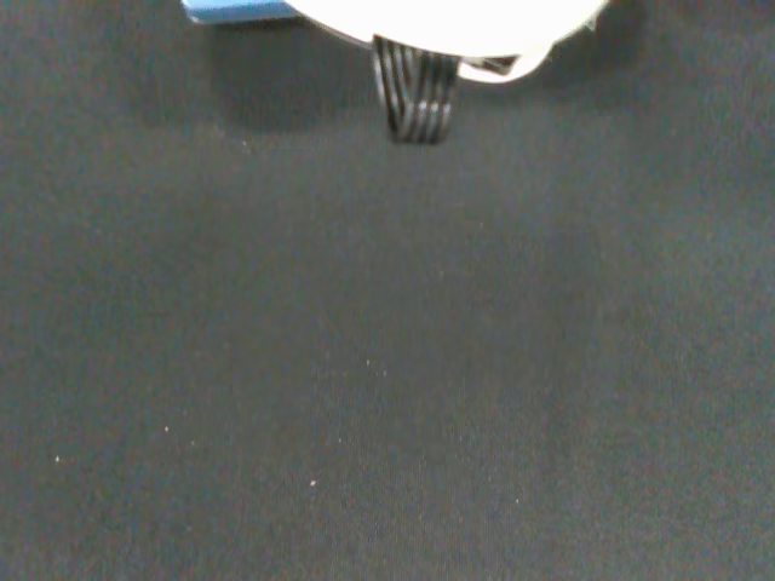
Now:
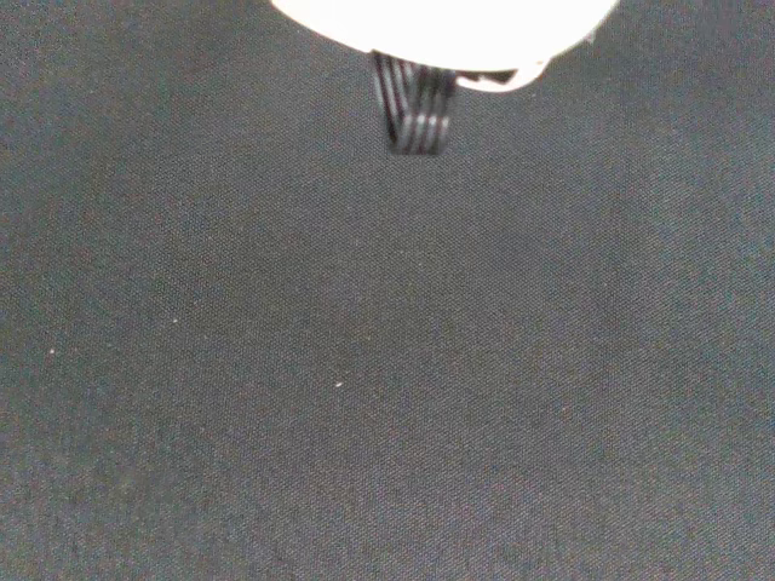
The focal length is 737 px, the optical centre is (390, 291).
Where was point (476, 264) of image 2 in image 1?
[435, 371]
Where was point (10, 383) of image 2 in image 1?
[18, 488]
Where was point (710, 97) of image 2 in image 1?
[635, 221]
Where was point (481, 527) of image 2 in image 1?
out of view
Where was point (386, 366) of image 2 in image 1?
[356, 465]
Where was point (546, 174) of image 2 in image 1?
[494, 290]
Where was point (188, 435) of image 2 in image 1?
[176, 533]
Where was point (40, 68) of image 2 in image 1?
[54, 210]
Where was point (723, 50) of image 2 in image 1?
[644, 180]
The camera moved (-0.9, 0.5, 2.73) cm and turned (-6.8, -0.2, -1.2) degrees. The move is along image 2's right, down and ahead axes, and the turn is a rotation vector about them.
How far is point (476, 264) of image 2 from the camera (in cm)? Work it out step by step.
Match in image 1: (435, 371)
Lens distortion: small
Corrected for the turn = (435, 371) rotated by (6.8, 0.2, 1.2) degrees = (437, 284)
Disparity in x = 437 - 476 = -39 px
Pixels from centre = 437 - 390 = 47 px
Depth = (focal length * move right - pixels from centre * move ahead) / disparity = (737 * (-0.9) - 47 * 2.73) / (-39) = (-663.3 - 128.31) / (-39) = -791.61 / (-39) = 20.3 cm
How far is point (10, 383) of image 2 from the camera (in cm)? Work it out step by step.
Match in image 1: (18, 488)
Lens distortion: small
Corrected for the turn = (18, 488) rotated by (6.8, 0.2, 1.2) degrees = (27, 389)
Disparity in x = 27 - 10 = 17 px
Pixels from centre = 27 - 390 = -363 px
Depth = (focal length * move right - pixels from centre * move ahead) / disparity = (737 * (-0.9) - (-363) * 2.73) / 17 = (-663.3 - (-990.99)) / 17 = 327.69 / 17 = 19.3 cm
